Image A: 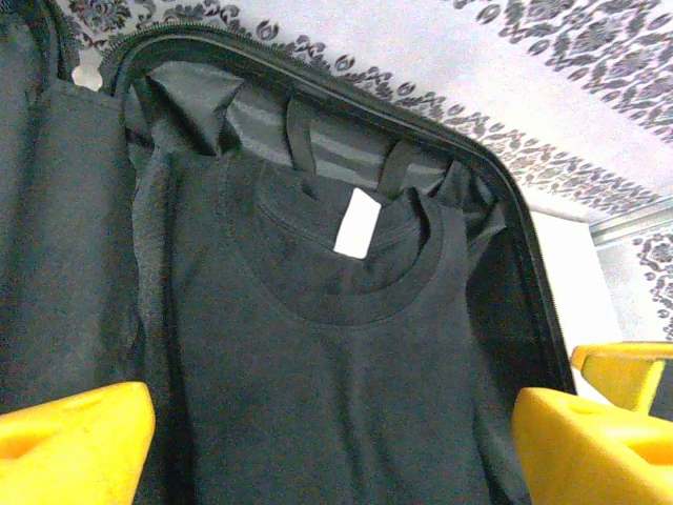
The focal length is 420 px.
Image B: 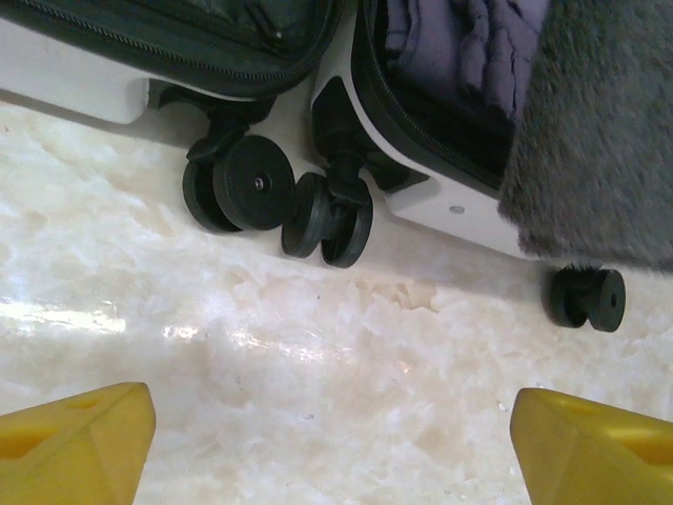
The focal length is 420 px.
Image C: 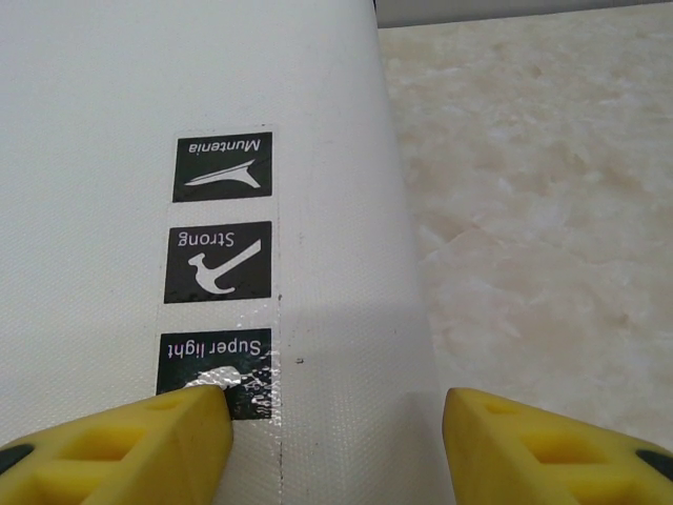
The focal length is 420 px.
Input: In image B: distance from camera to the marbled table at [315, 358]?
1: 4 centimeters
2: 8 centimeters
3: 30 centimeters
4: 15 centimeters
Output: 3: 30 centimeters
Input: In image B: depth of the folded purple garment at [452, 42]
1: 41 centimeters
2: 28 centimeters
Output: 2: 28 centimeters
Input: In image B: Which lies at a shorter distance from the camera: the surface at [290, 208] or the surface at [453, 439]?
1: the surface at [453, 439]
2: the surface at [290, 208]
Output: 2: the surface at [290, 208]
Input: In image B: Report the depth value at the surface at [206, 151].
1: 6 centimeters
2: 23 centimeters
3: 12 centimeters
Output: 2: 23 centimeters
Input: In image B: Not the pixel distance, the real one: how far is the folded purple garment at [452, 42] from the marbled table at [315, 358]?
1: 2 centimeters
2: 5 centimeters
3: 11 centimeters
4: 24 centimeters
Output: 4: 24 centimeters
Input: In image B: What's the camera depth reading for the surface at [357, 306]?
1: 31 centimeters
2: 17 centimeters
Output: 1: 31 centimeters
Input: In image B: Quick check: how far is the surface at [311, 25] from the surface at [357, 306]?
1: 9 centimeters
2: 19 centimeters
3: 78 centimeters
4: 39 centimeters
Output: 2: 19 centimeters
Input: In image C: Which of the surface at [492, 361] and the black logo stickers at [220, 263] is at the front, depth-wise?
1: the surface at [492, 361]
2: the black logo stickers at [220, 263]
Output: 2: the black logo stickers at [220, 263]
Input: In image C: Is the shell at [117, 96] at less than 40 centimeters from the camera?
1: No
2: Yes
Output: 2: Yes
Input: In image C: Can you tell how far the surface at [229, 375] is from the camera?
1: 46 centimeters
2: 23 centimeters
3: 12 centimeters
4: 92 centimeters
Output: 3: 12 centimeters
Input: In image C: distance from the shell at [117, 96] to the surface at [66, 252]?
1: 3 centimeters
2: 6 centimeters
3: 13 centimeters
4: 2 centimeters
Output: 2: 6 centimeters
